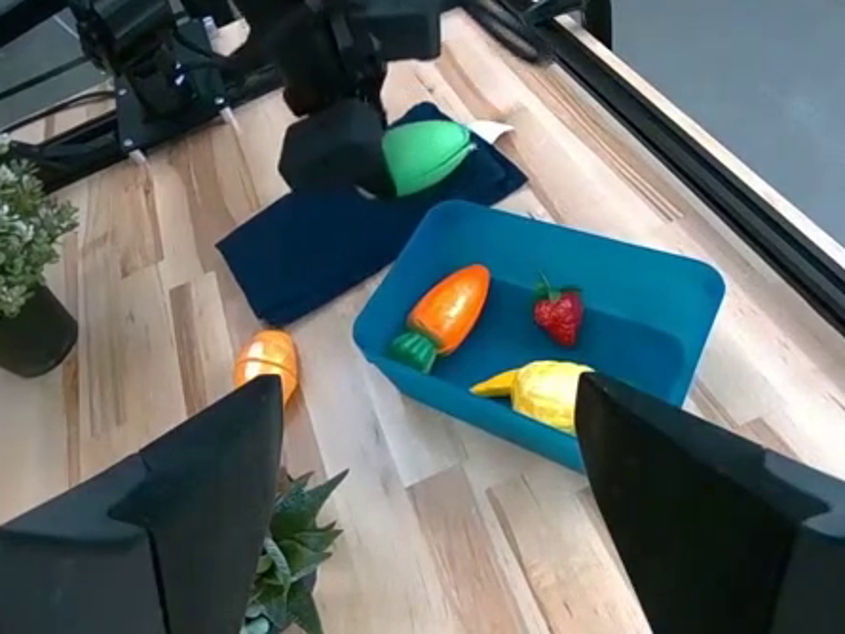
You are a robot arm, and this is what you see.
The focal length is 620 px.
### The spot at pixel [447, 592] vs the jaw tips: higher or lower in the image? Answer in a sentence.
In the image, the spot at pixel [447, 592] appears lower than the jaw tips.

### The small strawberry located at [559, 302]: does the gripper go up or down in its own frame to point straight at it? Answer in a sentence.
You'd move down.

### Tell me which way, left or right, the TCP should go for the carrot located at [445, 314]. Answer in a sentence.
Pretty sure it's right.

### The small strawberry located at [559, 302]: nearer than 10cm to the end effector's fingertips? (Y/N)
N.

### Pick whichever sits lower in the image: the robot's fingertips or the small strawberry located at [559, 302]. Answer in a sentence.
In the image, the robot's fingertips appear lower than the small strawberry located at [559, 302].

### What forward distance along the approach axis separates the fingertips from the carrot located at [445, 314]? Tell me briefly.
Close to 27.7cm.

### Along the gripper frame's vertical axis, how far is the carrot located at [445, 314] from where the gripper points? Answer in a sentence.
It's 9.9cm down in the gripper's frame.

